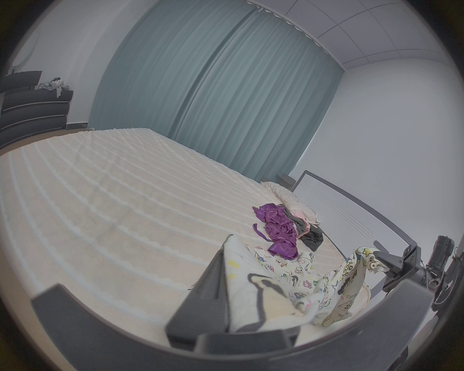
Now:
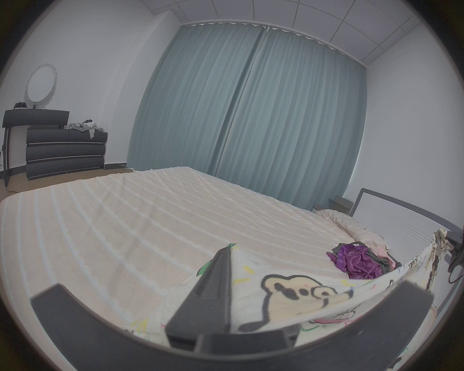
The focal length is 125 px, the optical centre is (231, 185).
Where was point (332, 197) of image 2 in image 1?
[280, 174]
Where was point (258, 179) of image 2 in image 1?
[214, 147]
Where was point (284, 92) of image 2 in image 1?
[253, 72]
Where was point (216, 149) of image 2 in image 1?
[179, 114]
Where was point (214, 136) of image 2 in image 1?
[178, 101]
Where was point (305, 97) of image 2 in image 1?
[272, 81]
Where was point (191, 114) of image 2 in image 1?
[159, 78]
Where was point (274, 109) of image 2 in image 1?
[240, 86]
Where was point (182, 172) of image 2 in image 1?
[143, 133]
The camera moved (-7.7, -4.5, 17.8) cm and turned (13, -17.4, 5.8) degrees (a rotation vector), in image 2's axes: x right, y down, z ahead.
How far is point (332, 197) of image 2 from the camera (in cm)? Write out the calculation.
Same point in image 1: (280, 174)
Lens distortion: too large to triangulate
Depth ~ 142.9 cm
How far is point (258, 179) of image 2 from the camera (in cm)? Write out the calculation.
Same point in image 1: (214, 147)
Lens distortion: small
Corrected for the turn = (214, 147) rotated by (-13, 17.4, -5.8) degrees = (250, 176)
Disparity in x = 250 - 258 = -8 px, too small to triangulate
Depth ~ 145.0 cm
